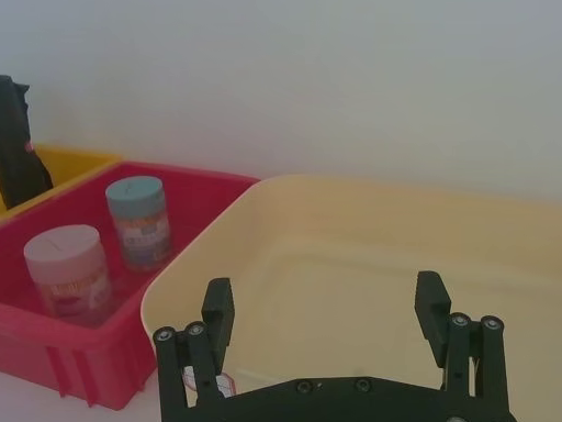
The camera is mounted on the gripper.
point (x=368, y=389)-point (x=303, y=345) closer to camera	Point (x=368, y=389).
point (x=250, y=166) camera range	18.9 inches.
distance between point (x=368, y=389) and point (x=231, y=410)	1.4 inches.
